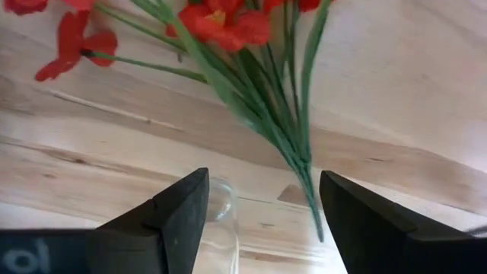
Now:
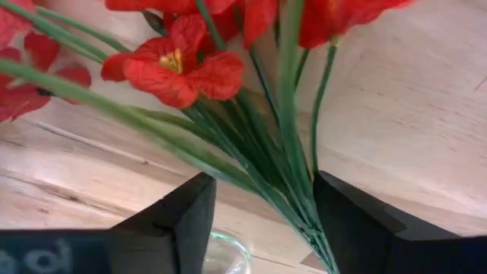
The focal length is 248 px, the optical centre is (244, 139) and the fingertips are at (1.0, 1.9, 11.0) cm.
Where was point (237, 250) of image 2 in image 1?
[227, 192]
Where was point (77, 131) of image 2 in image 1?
[87, 96]
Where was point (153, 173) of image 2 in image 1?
[155, 131]
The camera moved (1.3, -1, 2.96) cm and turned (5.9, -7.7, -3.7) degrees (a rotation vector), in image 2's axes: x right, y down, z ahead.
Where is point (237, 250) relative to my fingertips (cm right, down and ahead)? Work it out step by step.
In image 1: (227, 192)
Lens distortion: small
Corrected for the turn = (227, 192) rotated by (-5.9, 7.7, 3.7) degrees = (256, 219)
Parallax in y = 219 - 250 = -31 px
Pixels from centre = 219 - 139 = 80 px
Depth = (focal length × move down - pixels from centre × move ahead) / parallax = (248 × (-1) - 80 × 2.96) / (-31) = (-248 - 236.8) / (-31) = -484.8 / (-31) = 15.6 cm
Right of the camera = (x - centre x) × depth / focal length = (237 - 244) × 15.6 / 248 = -0.4 cm
Down from the camera = (y - centre y) × depth / focal length = (250 - 139) × 15.6 / 248 = 7.0 cm
From the fingertips = (right, down, depth) - fingertips = (-0.4, 7.0, 15.6) - (1.0, 1.9, 11.0) = (-1.4, 5.1, 4.6) cm
Between the fingers? no
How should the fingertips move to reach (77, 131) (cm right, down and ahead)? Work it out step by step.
In image 1: (87, 96)
Lens distortion: small
Corrected for the turn = (87, 96) rotated by (-5.9, 7.7, 3.7) degrees = (134, 116)
Parallax in x = 134 - 77 = 57 px
Pixels from centre = 134 - 244 = -110 px
Depth = (focal length × move right - pixels from centre × move ahead) / parallax = (248 × 1.3 - (-110) × 2.96) / 57 = (322.4 - (-325.6)) / 57 = 648 / 57 = 11.4 cm
Right of the camera = (x - centre x) × depth / focal length = (77 - 244) × 11.4 / 248 = -7.7 cm
Down from the camera = (y - centre y) × depth / focal length = (131 - 139) × 11.4 / 248 = -0.4 cm
From the fingertips = (right, down, depth) - fingertips = (-7.7, -0.4, 11.4) - (1.0, 1.9, 11.0) = (-8.7, -2.3, 0.4) cm
Between the fingers? no
